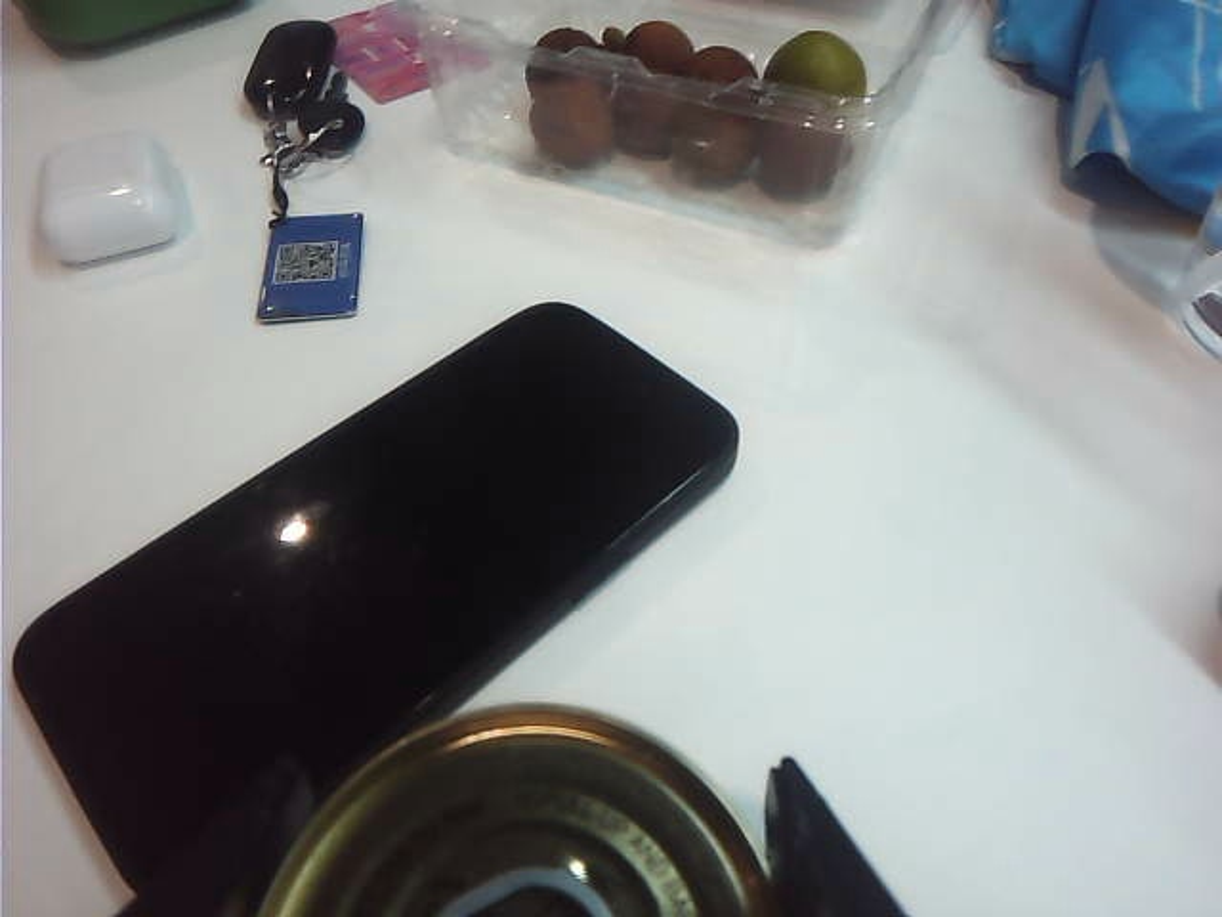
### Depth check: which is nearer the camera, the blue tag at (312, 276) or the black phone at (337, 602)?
The black phone.

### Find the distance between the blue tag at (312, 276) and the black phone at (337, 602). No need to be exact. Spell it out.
Thirteen centimetres.

